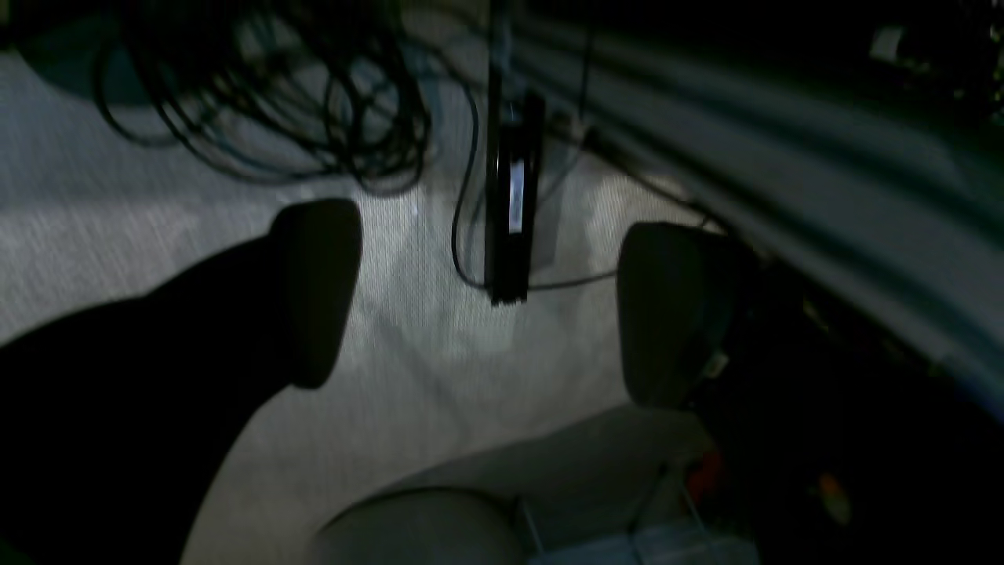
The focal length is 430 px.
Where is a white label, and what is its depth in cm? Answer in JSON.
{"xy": [518, 167], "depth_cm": 62.6}
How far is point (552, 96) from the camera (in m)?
0.414
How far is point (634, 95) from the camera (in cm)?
28.3
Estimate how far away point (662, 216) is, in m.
0.832
